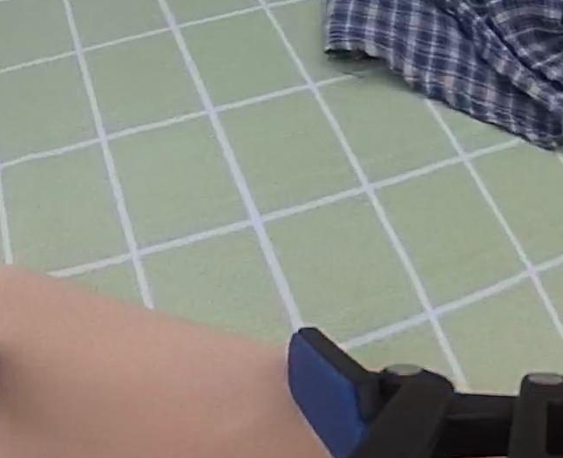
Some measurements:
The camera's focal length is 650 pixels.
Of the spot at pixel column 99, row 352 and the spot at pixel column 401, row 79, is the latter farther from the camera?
Yes.
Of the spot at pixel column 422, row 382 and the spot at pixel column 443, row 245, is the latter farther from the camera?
Yes.
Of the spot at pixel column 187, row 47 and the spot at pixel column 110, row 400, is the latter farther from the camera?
No.
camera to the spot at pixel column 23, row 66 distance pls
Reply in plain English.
Approximately 227 mm.
